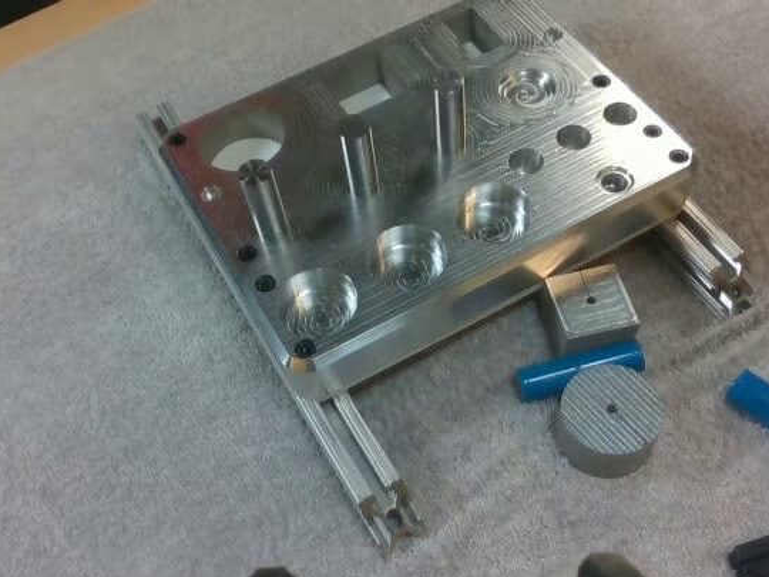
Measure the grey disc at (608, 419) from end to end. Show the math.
Actual span: about 5.6 cm
Opposite edges: (586, 472), (630, 369)
Apparent span = sqrt((630 - 586)^2 + (472 - 369)^2) = 112 px
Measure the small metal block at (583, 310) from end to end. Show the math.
Actual span: about 4.6 cm
Opposite edges: (544, 320), (629, 299)
Apparent span = sqrt((629 - 544)^2 + (320 - 299)^2) = 88 px
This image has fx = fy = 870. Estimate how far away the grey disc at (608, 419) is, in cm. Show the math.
Distance = focal length * actual span / apparent span = 870 * 5.6 / 112 = 43.5 cm
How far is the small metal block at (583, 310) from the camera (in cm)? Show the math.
Distance = focal length * actual span / apparent span = 870 * 4.6 / 88 = 45.5 cm
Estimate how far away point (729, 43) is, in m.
0.583
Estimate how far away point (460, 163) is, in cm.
47.1
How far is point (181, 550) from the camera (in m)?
0.432
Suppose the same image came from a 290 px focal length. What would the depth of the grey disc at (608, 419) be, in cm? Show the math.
Distance = focal length * actual span / apparent span = 290 * 5.6 / 112 = 14.5 cm
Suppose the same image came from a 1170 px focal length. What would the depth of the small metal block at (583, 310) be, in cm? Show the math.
Distance = focal length * actual span / apparent span = 1170 * 4.6 / 88 = 61.2 cm
